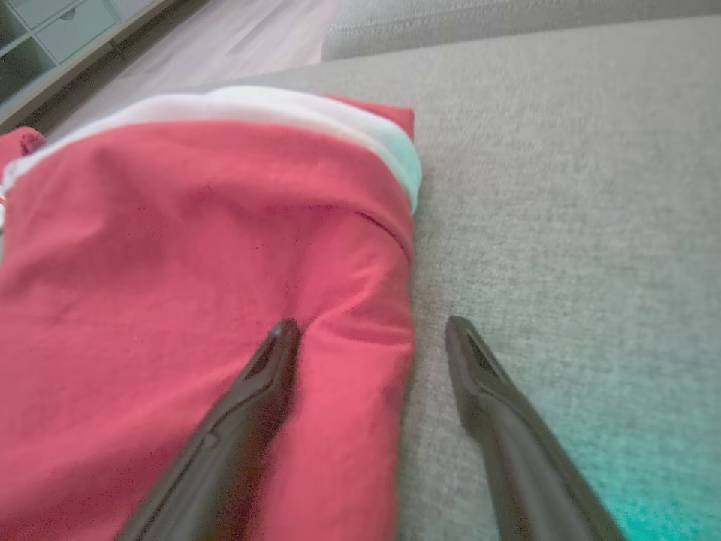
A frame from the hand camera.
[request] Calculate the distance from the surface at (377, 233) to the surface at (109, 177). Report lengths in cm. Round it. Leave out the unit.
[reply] 8
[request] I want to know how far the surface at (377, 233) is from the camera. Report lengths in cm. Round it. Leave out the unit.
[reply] 10
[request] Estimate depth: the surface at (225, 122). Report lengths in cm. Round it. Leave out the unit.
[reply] 10
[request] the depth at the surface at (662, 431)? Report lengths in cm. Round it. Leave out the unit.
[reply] 7
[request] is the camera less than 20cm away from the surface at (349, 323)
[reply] yes
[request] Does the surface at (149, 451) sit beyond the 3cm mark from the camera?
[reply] yes
